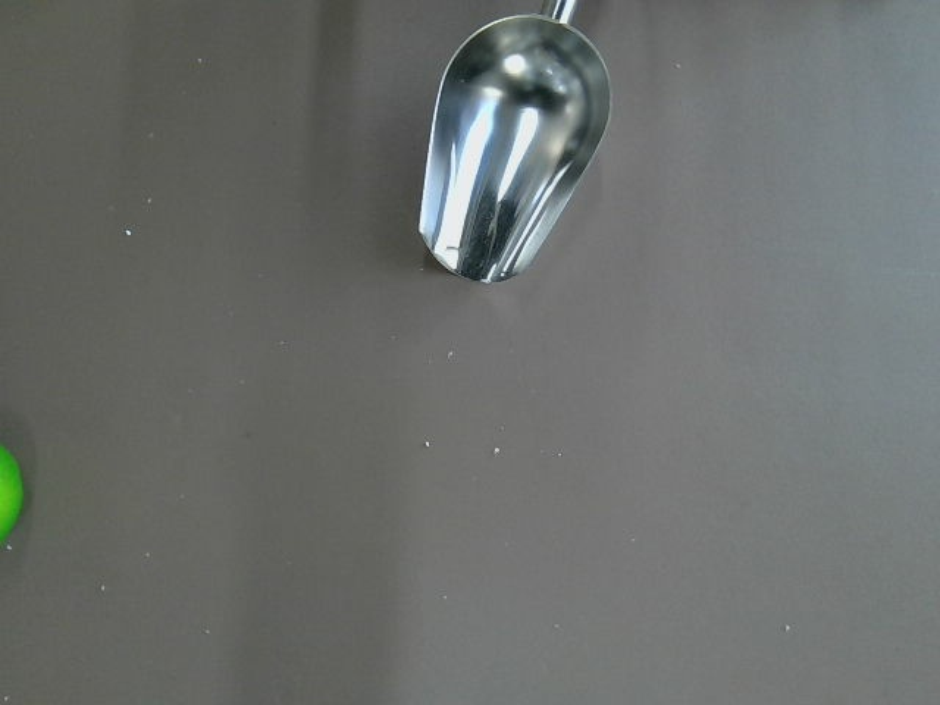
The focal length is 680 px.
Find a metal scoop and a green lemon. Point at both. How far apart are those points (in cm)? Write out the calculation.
Metal scoop: pixel (523, 99), depth ≈ 39.8 cm
Green lemon: pixel (11, 483), depth ≈ 37.9 cm
Offset across the image ≈ 36.4 cm
Depth offset = 39.8 - 37.9 = 1.9 cm
Straight-line distance = √(offset across the image² + depth offset²) = √(36.4² + 1.9²) = 36.4 cm
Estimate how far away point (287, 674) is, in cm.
38.7
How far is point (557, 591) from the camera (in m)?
0.39
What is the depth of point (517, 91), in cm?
39.7
